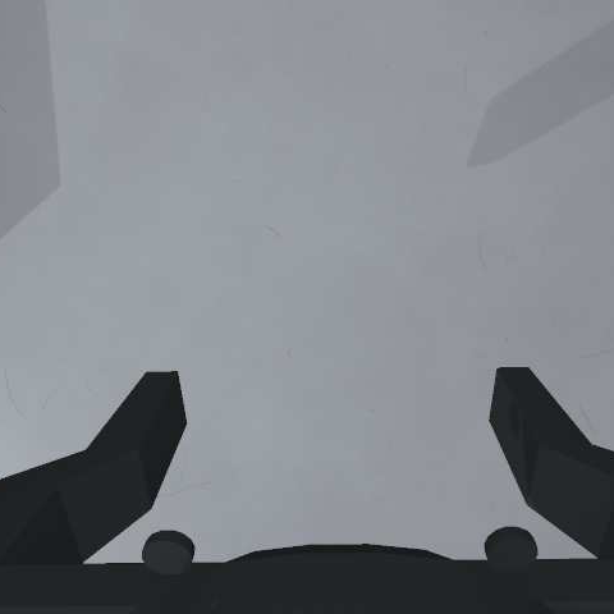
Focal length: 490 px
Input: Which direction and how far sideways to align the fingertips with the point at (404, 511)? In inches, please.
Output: 1.0 in to the right
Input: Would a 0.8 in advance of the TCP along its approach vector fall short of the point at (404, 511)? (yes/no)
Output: yes
